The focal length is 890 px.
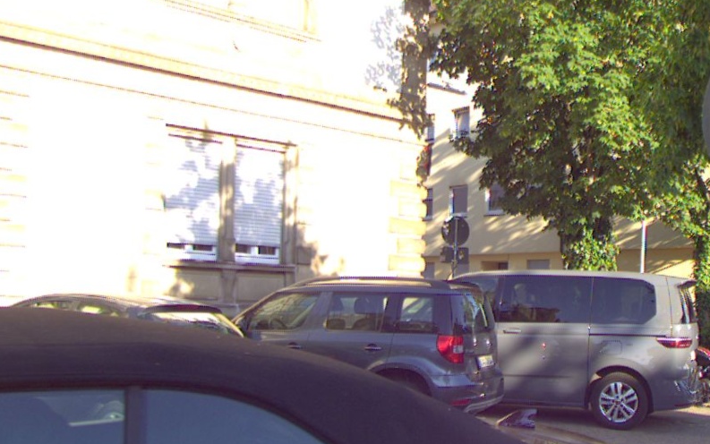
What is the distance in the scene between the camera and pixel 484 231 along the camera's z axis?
102 feet

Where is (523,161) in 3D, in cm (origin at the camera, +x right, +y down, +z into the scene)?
(301, -102, 1584)

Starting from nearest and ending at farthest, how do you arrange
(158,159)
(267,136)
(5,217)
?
(5,217) < (158,159) < (267,136)

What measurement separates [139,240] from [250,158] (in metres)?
2.33

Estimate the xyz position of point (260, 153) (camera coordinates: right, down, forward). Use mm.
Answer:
(-1468, -1022, 14439)

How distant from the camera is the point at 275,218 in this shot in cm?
1453

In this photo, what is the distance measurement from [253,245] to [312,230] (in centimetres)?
100

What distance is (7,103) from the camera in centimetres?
1194

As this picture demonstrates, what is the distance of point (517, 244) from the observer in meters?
29.8

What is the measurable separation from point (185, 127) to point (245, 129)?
96 cm

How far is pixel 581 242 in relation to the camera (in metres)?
15.7

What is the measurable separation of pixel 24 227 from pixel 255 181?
145 inches

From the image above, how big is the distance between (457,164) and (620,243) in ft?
26.0

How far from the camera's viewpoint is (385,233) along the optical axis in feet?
51.0

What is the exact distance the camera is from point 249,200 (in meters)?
14.3

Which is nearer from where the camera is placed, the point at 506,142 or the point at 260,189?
the point at 260,189

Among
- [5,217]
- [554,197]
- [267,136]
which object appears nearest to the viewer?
[5,217]

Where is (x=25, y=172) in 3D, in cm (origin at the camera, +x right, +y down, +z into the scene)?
(-426, -59, 1206)

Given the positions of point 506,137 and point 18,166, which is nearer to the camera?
point 18,166

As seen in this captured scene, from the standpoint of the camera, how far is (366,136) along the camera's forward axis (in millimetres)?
15413

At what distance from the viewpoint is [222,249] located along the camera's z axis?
544 inches

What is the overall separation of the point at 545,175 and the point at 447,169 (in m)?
17.7

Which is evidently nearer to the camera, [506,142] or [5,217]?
[5,217]
